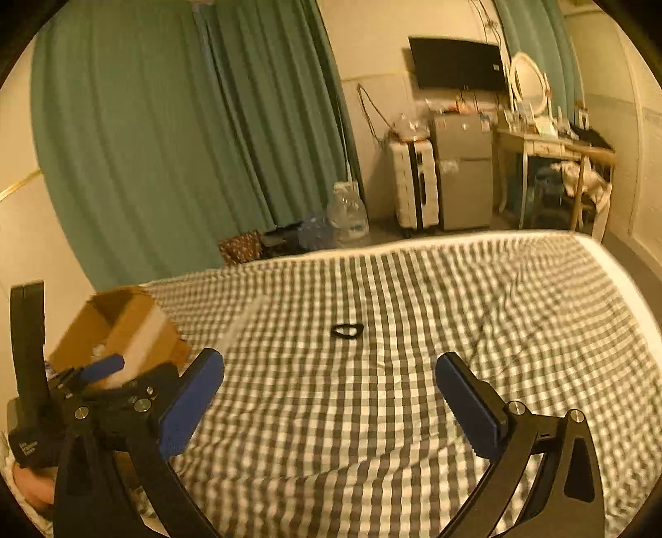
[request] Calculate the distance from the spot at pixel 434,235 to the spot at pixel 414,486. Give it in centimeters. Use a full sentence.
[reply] In the real scene, the spot at pixel 434,235 and the spot at pixel 414,486 are separated by 163.0 centimeters, point to point.
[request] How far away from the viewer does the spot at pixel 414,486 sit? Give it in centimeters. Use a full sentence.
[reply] The distance from the camera to the spot at pixel 414,486 is 16.7 centimeters.
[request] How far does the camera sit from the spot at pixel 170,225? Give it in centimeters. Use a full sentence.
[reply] From where the picture was taken, the spot at pixel 170,225 is about 108.0 centimeters away.
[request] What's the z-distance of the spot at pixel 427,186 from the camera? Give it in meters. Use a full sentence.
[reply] The distance between the lens and the spot at pixel 427,186 is 1.435 meters.
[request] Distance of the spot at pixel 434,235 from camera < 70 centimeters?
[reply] no
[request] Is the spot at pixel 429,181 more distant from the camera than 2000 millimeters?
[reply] no
